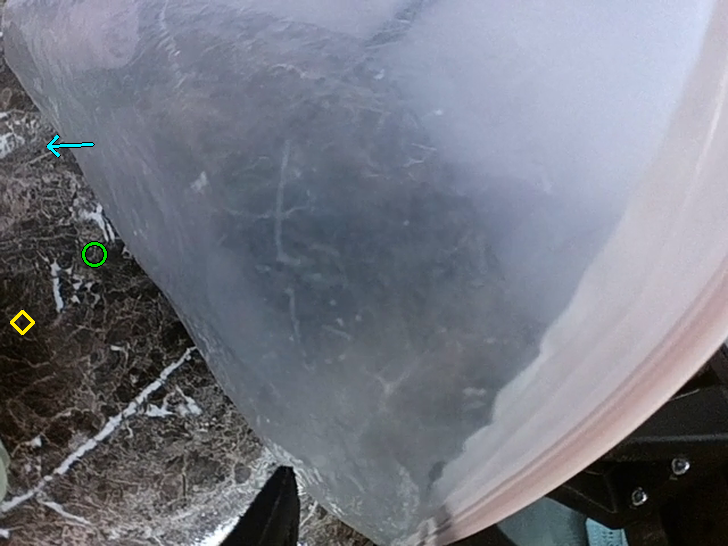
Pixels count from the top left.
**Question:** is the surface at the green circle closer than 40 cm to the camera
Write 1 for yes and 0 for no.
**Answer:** 1

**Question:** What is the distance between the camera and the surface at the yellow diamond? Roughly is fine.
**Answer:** Approximately 20 cm.

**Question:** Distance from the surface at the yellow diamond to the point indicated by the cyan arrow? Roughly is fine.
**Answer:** Approximately 16 cm.

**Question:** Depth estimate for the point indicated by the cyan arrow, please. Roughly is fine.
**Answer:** Approximately 25 cm.

